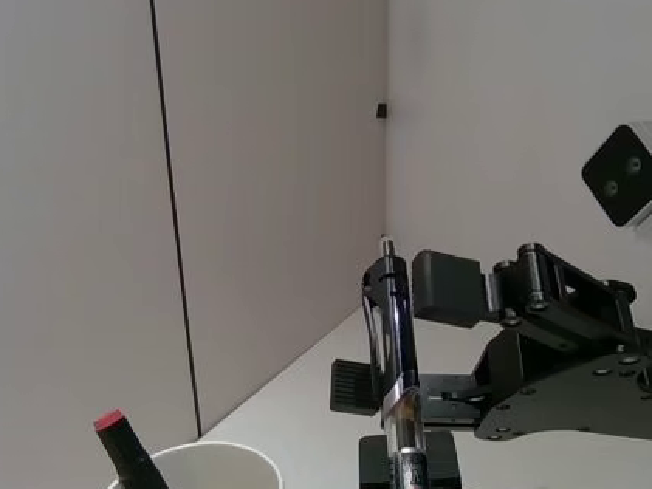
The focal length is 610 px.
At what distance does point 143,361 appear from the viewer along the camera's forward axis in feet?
1.589

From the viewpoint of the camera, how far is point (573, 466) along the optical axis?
505 millimetres

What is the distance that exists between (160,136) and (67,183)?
0.298 ft

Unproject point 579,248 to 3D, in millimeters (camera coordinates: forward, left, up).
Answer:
(755, -325, -5)

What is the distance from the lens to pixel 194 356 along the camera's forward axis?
539 millimetres

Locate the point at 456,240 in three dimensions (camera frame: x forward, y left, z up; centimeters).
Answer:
(83.2, -18.0, 0.5)

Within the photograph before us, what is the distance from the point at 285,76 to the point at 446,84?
255 mm

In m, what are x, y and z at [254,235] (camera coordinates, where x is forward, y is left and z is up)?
(0.602, 0.068, 0.008)

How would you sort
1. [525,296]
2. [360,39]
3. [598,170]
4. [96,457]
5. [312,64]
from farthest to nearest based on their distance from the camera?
1. [360,39]
2. [312,64]
3. [96,457]
4. [598,170]
5. [525,296]

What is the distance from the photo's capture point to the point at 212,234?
54.7cm

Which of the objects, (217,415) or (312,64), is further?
(312,64)

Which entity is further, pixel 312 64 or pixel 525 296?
pixel 312 64

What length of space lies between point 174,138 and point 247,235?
132mm

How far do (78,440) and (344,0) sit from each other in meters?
0.524

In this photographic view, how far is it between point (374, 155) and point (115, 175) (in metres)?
0.436

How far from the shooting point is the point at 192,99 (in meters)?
0.505

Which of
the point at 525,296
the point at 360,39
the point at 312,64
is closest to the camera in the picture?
the point at 525,296

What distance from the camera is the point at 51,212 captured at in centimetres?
40.2

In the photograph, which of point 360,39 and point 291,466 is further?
point 360,39

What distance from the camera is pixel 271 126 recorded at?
1.994 ft

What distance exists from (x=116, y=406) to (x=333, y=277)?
34.9 cm

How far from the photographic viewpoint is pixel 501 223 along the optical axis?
2.605 feet

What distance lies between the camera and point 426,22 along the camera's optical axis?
2.505 ft
